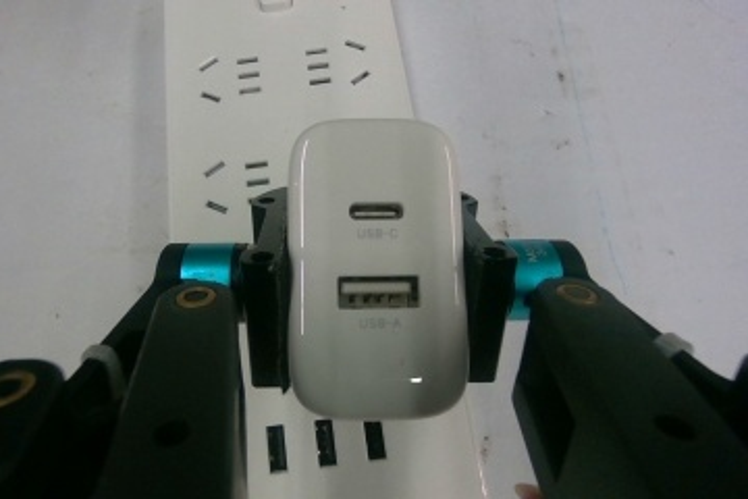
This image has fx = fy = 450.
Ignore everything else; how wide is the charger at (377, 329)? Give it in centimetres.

3.4 centimetres

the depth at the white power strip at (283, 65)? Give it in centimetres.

16.2 centimetres

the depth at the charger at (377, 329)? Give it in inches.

3.5 inches

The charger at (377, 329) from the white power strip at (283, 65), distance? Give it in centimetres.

11.2 centimetres

